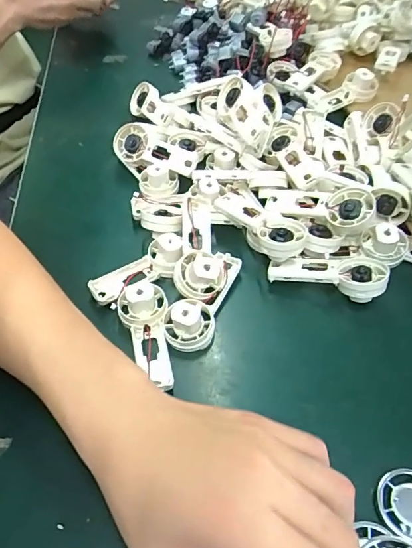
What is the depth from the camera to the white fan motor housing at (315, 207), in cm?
38.3
